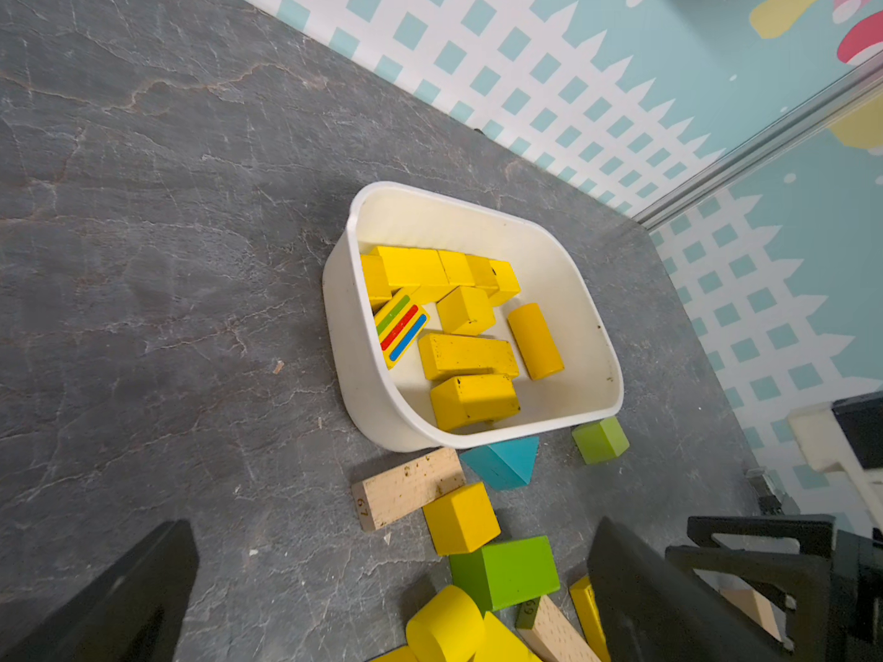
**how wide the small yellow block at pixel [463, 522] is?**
4.0 cm.

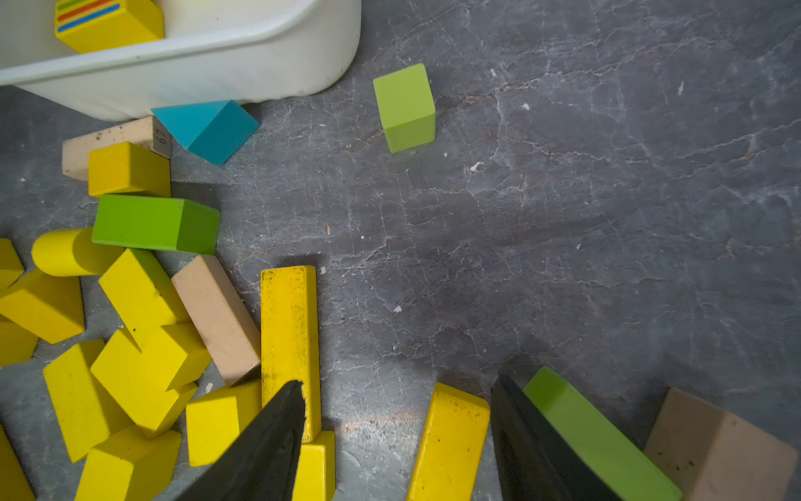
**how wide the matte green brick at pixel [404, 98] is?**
3.0 cm.

